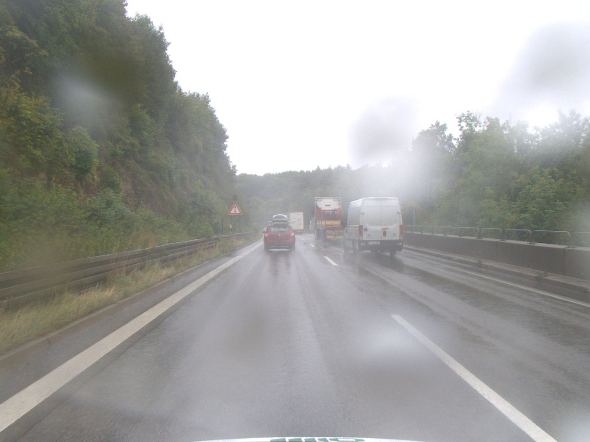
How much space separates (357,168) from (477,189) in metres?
17.5

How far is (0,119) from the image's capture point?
804 inches

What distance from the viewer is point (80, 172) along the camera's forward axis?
27.5m

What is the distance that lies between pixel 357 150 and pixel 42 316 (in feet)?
147

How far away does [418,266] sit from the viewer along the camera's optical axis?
5029 cm

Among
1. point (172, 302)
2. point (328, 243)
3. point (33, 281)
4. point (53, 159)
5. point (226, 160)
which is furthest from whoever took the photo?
point (226, 160)

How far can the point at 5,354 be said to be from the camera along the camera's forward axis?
6172mm

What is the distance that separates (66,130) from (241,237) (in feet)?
72.2

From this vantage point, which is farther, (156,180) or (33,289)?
(156,180)

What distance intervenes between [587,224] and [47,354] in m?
23.2

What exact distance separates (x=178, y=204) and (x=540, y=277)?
33.4 m

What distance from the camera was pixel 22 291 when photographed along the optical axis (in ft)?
26.6

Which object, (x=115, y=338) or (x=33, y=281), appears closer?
(x=115, y=338)

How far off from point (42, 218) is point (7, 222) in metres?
1.01

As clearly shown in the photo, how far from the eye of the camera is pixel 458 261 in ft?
74.5

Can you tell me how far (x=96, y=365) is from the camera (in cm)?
633

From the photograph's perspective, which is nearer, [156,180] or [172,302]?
[172,302]

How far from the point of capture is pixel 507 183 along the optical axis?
109ft

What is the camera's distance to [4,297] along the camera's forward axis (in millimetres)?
7582

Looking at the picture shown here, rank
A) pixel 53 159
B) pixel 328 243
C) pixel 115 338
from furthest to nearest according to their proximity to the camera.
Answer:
pixel 328 243 → pixel 53 159 → pixel 115 338

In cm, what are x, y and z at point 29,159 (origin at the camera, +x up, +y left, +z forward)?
(215, 979, 2178)

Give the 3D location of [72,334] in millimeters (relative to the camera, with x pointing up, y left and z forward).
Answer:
(-1432, 2933, 7816)

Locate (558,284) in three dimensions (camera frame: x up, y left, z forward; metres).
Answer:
(-1.49, -6.45, 14.70)
